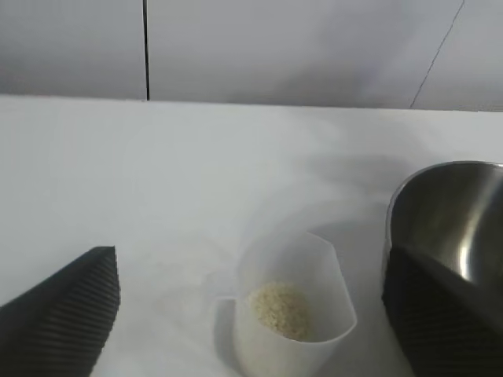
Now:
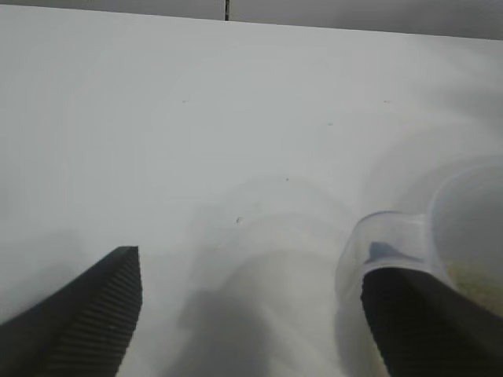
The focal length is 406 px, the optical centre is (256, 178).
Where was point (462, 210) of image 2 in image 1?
[315, 248]
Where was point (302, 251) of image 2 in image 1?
[212, 291]
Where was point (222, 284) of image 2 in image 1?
[159, 321]
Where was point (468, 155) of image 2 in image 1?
[322, 208]
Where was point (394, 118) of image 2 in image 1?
[274, 187]
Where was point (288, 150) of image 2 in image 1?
[200, 220]
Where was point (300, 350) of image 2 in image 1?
[212, 353]
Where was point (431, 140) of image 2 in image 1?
[298, 201]
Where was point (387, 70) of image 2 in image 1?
[270, 149]
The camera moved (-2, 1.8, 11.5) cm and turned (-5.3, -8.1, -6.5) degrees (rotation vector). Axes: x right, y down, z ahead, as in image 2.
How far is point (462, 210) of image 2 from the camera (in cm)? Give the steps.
In image 1: (315, 248)
Lens distortion: small
Corrected for the turn = (315, 248) rotated by (5.3, 8.1, 6.5) degrees = (368, 221)
Parallax in x = 368 - 462 = -94 px
Pixels from centre = 368 - 256 = 112 px
Depth = (focal length * move right - pixels from centre * move ahead) / parallax = (406 * (-2) - 112 * 11.5) / (-94) = (-812 - 1288) / (-94) = -2100 / (-94) = 22.3 cm
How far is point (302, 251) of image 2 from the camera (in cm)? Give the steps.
In image 1: (212, 291)
Lens distortion: small
Corrected for the turn = (212, 291) rotated by (5.3, 8.1, 6.5) degrees = (260, 249)
Parallax in x = 260 - 302 = -42 px
Pixels from centre = 260 - 256 = 4 px
Depth = (focal length * move right - pixels from centre * move ahead) / parallax = (406 * (-2) - 4 * 11.5) / (-42) = (-812 - 46) / (-42) = -858 / (-42) = 20.4 cm
